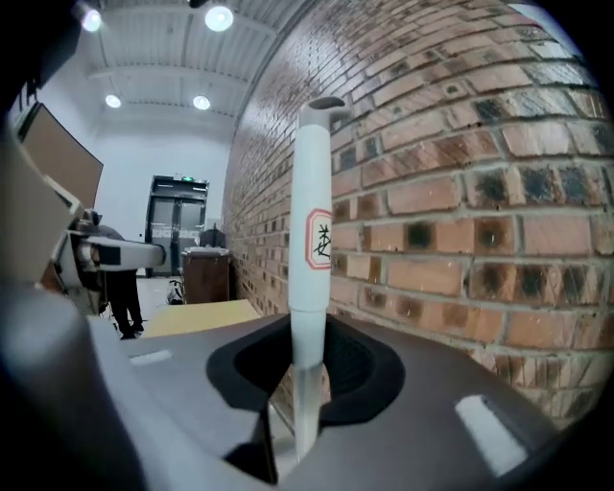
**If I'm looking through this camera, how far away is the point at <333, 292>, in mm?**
It's 319 mm away.

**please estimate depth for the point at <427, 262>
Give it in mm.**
It's about 172 mm away.

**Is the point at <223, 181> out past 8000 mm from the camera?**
No.

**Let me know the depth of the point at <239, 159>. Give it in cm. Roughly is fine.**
Roughly 174 cm.

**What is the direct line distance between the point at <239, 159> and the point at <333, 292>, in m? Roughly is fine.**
Straight line: 2.17 m.

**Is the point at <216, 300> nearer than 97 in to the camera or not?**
Yes.

